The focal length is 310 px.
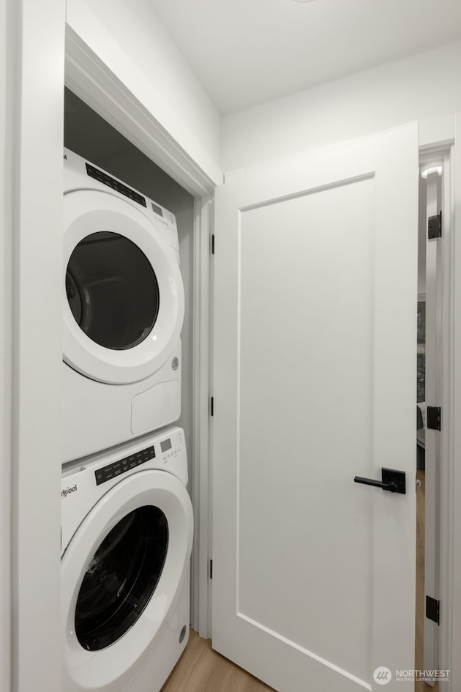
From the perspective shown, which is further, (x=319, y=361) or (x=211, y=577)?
(x=211, y=577)

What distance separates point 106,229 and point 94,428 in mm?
593

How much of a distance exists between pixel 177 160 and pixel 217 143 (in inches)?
15.3

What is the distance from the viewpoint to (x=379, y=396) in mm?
1018

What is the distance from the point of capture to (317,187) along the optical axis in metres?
1.14

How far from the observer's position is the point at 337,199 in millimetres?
1108

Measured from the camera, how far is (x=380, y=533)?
102cm

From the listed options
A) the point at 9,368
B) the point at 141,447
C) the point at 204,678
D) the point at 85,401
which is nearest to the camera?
the point at 9,368

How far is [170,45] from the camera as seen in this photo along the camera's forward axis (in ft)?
3.54

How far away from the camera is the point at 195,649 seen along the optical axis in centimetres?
136

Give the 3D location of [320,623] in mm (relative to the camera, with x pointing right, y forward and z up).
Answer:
(321, 1116, -994)

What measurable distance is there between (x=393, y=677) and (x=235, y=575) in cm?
59

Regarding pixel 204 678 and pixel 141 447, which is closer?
pixel 141 447

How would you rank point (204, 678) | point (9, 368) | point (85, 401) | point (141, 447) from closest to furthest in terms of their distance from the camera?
point (9, 368), point (85, 401), point (141, 447), point (204, 678)

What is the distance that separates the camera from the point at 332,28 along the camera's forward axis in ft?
3.44

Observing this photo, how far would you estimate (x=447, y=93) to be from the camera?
3.53ft

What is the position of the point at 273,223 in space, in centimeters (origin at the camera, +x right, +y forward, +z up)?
(17, 123, 48)

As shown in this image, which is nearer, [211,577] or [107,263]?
[107,263]

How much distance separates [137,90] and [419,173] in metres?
1.01

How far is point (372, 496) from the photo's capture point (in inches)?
40.8

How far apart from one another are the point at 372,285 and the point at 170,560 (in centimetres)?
123

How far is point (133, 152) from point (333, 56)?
1.01 metres

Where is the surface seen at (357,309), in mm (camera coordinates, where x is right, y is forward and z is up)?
(438, 1074, 127)
